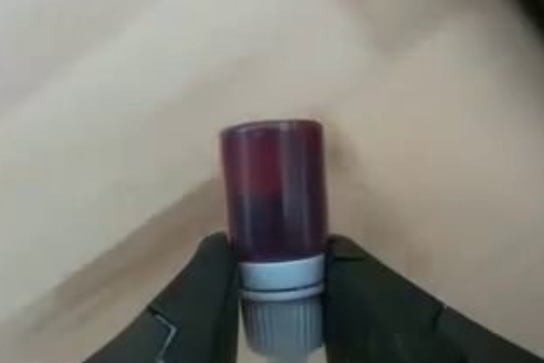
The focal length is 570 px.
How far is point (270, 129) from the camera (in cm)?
9.4
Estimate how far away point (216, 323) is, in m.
0.071
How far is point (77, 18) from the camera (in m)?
0.140
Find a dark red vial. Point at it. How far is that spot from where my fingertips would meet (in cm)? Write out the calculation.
Where the fingertips would meet: pixel (289, 265), depth: about 10.9 cm
Dark red vial: pixel (275, 179), depth: about 9.4 cm
Ahead = object depth - fingertip depth = 9.4 - 10.9 = -1.5 cm
Right of the fingertips: about -0.4 cm
Down from the fingertips: about -1.7 cm
Distance = sqrt(ahead^2 + right^2 + down^2) = sqrt((-1.5)^2 + (-0.4)^2 + (-1.7)^2) = 2.3 cm
